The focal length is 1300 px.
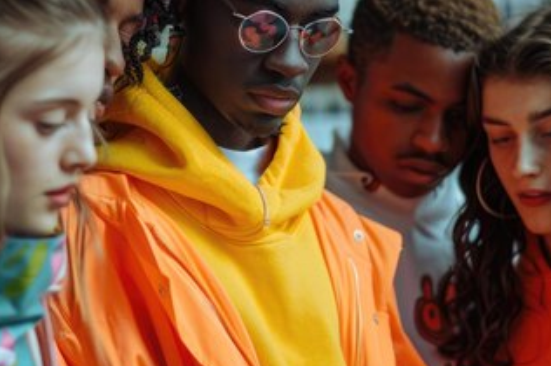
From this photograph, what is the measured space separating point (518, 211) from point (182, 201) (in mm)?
513

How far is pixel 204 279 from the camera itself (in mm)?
1415

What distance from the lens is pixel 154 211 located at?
4.69ft

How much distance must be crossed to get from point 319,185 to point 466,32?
1.66ft

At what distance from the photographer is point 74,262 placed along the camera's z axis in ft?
4.49

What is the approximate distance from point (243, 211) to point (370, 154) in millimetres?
661

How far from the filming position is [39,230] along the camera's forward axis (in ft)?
3.51

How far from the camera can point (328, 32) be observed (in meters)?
1.49

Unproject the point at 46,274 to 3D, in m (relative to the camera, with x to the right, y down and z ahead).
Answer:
(-0.19, 0.08, 1.07)

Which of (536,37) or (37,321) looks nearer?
(37,321)

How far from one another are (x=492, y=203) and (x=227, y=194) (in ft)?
1.77

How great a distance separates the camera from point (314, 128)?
3364 mm

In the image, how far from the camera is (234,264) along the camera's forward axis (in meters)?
1.48

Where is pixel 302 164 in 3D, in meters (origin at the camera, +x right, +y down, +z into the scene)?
(0.03, -0.02, 1.58)

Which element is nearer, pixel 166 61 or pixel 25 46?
pixel 25 46

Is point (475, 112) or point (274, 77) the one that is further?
point (475, 112)

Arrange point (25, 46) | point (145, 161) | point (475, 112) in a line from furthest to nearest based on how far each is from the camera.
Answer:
point (475, 112) > point (145, 161) > point (25, 46)

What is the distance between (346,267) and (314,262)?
0.18ft

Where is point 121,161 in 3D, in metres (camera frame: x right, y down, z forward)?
(-0.17, -0.02, 1.45)

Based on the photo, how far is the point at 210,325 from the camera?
4.54 ft

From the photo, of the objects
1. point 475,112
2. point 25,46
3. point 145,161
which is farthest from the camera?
point 475,112

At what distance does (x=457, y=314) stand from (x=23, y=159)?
95cm

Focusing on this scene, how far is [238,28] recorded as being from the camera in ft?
4.83
